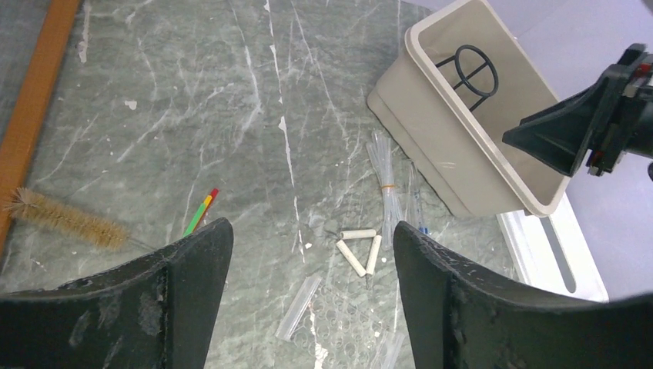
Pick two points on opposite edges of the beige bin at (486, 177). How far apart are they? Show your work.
Actual span ≈ 28.2 cm
Edges: (408, 29), (548, 214)
Span in the image = √((548 - 408)² + (214 - 29)²) = 232 px
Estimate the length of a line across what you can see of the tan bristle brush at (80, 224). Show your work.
Actual span ≈ 2.3 cm
Edges: (76, 237), (85, 212)
Span in the image = √((85 - 76)² + (237 - 212)²) = 27 px
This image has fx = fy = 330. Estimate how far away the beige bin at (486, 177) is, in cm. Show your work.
Depth = focal length × actual span / span in the image = 330 × 28.2 / 232 = 40.1 cm
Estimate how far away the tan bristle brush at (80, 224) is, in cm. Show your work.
Depth = focal length × actual span / span in the image = 330 × 2.3 / 27 = 28.1 cm
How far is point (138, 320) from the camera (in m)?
0.07
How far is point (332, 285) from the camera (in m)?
0.41
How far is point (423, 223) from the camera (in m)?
0.50
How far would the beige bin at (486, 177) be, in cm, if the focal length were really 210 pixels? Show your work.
Depth = focal length × actual span / span in the image = 210 × 28.2 / 232 = 25.5 cm
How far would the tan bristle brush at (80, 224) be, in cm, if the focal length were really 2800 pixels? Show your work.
Depth = focal length × actual span / span in the image = 2800 × 2.3 / 27 = 238.5 cm
